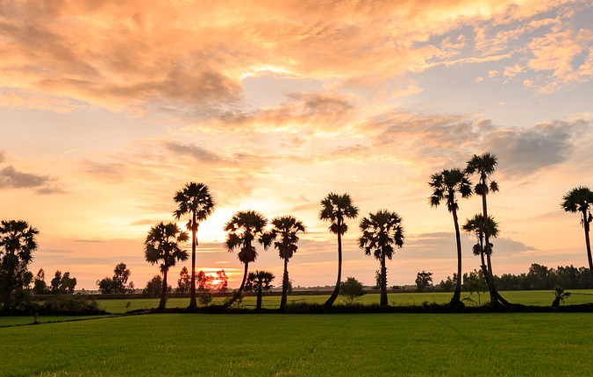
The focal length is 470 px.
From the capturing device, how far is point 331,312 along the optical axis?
6239 centimetres

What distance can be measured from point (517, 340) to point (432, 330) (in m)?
8.61

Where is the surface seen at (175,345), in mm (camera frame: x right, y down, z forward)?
(-7099, 9404, 27718)

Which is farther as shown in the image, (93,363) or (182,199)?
(182,199)

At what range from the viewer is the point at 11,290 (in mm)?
80225

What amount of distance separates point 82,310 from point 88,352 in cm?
5594

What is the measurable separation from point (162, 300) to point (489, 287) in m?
50.2

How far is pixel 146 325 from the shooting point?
153 feet

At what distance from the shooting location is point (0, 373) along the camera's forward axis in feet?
61.6

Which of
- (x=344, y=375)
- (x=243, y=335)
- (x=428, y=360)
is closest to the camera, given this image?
(x=344, y=375)

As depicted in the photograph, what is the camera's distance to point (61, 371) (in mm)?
19121

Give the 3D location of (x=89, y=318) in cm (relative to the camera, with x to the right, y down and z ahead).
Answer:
(-2878, 1849, 6603)

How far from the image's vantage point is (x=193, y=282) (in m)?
72.3

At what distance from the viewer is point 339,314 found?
201 feet

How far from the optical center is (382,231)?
248 ft

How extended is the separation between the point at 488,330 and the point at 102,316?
184 ft

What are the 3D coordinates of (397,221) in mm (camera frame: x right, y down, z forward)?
(16409, 5701, 74956)

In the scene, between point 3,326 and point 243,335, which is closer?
point 243,335

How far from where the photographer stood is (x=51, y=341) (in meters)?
31.8

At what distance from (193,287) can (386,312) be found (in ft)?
97.0

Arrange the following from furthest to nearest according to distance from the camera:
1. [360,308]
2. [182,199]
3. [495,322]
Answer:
[182,199] → [360,308] → [495,322]

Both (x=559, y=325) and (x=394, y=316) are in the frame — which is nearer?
(x=559, y=325)

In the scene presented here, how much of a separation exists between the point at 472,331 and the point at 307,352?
616 inches
